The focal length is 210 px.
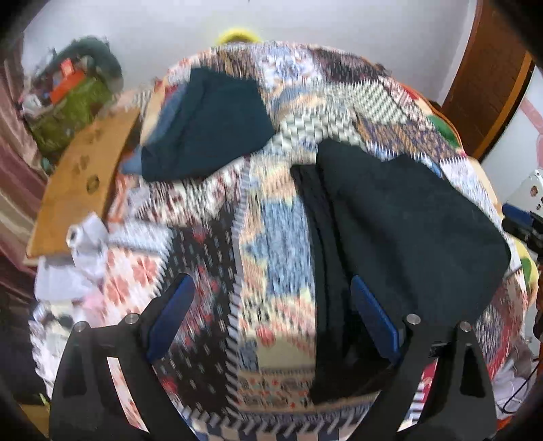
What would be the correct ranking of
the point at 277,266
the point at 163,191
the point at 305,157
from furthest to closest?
the point at 163,191
the point at 305,157
the point at 277,266

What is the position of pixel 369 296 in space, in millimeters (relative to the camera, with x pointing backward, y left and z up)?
(-86, -46, -37)

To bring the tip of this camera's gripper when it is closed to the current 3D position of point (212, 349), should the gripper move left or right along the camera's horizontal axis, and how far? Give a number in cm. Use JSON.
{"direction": "left", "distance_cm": 4.9}

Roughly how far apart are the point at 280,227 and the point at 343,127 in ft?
0.856

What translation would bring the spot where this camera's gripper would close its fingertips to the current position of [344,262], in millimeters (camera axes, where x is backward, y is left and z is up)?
(-20, -55, 2)

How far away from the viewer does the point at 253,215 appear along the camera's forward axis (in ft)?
0.711

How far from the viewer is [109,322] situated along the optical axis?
198mm

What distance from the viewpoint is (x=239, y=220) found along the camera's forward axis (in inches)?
8.69

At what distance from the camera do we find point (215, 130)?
0.372 meters

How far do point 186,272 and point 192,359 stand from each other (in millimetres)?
119

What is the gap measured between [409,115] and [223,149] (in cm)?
48.4

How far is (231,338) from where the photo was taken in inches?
5.63

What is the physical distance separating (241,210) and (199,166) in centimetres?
15.9

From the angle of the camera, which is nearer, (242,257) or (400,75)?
(242,257)

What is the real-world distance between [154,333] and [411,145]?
0.517 m

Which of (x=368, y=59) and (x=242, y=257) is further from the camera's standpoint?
(x=368, y=59)

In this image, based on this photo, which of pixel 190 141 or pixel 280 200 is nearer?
pixel 280 200

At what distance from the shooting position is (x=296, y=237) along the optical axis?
18.4cm

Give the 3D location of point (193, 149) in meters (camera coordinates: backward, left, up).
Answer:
(-0.345, 0.143, 0.126)

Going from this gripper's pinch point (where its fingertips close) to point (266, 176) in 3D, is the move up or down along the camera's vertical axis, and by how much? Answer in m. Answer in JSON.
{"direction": "up", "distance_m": 0.086}

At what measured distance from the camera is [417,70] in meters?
1.223

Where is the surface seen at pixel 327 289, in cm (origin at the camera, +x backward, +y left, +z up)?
(-14.2, -4.0, -5.1)

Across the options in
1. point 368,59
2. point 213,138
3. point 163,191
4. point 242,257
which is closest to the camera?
point 242,257

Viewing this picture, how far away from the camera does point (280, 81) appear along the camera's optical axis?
0.533 meters

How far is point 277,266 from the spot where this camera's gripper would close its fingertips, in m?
0.040

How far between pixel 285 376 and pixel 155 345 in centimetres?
9.7

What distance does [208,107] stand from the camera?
15.48 inches
